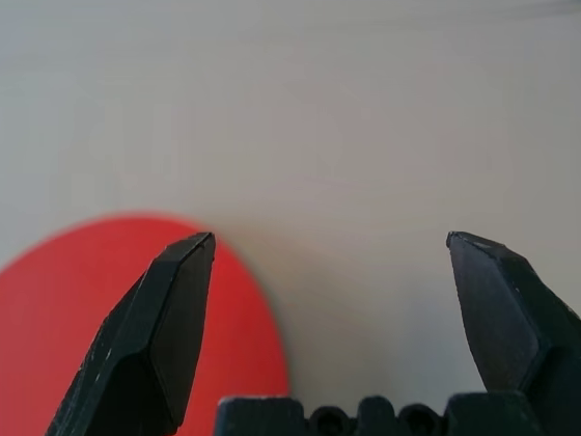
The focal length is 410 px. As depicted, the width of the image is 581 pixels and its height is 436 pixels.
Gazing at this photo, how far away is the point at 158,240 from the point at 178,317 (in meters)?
0.120

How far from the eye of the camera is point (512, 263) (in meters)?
0.096

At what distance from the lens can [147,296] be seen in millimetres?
88

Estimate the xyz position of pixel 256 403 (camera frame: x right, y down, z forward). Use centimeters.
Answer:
(-0.5, 2.9, 6.3)

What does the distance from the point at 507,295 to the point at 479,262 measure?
17mm

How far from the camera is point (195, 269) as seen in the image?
0.106 metres

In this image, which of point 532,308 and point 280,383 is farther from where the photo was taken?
point 280,383

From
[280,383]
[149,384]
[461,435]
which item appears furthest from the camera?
[280,383]

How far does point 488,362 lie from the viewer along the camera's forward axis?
0.095m

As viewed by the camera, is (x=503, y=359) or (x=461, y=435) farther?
(x=503, y=359)

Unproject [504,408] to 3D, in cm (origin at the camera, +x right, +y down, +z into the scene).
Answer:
(3.2, 2.8, 5.9)

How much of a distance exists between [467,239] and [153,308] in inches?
3.34

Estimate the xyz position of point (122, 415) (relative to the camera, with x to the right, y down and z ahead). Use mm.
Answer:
(-30, 35, 72)

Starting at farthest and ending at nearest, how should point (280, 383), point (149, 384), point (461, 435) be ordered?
point (280, 383) → point (149, 384) → point (461, 435)

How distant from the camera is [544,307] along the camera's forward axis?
3.23 inches

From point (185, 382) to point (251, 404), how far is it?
37 mm

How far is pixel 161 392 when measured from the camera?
3.20 inches

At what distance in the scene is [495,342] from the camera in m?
0.092

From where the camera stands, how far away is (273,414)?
6.1cm

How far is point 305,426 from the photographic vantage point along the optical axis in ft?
0.196

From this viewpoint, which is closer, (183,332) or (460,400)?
(460,400)

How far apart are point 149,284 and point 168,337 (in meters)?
0.013
